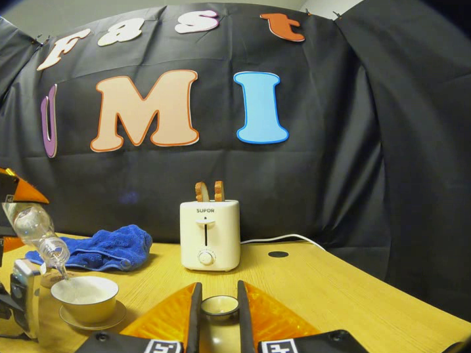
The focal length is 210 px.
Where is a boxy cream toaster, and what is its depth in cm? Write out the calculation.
Position in the image: (209, 216)
Edge pixels: (180, 226), (239, 226)
Size in the image = 239 − 180 = 59 px
Real size ≈ 13.0 cm
Depth = focal length × real size ÷ size in the image = 210 × 13.0 ÷ 59 = 46.3 cm
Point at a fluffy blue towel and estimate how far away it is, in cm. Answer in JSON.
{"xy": [115, 249], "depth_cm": 43.5}
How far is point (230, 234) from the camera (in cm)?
44.3
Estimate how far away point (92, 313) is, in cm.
16.8
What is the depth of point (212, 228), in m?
0.44
